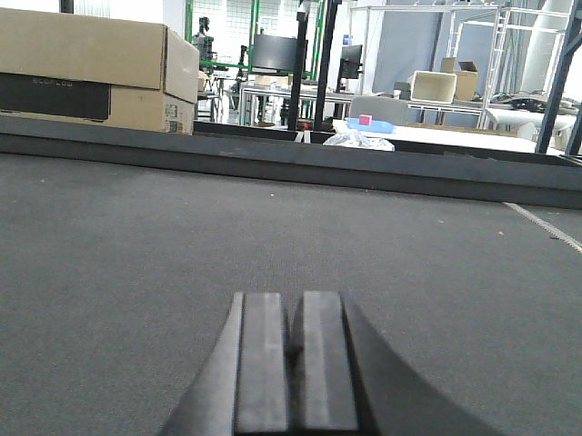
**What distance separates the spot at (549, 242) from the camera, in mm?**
around 720 mm

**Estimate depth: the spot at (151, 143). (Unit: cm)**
around 92.6 cm

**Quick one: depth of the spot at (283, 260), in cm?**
around 56.8 cm

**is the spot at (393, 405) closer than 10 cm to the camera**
yes

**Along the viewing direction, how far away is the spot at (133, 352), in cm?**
around 37.0 cm

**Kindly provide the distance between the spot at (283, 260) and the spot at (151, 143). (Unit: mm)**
around 493 mm

